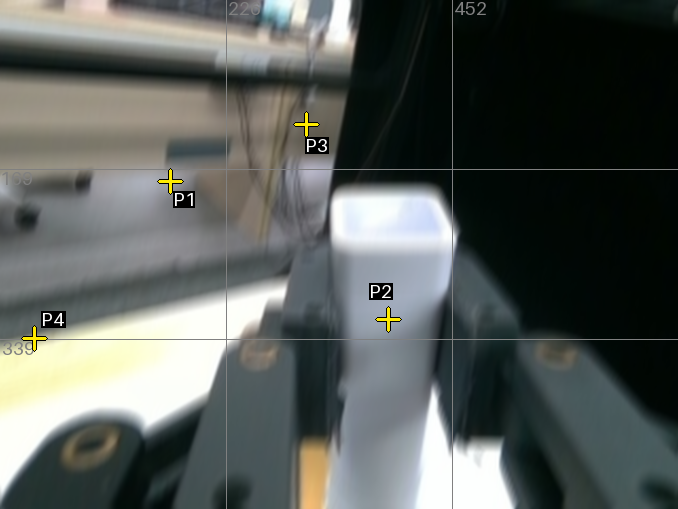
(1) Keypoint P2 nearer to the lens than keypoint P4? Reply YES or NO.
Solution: YES
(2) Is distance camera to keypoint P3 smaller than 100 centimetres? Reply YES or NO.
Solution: NO
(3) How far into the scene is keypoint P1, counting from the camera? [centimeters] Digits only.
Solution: 212.4
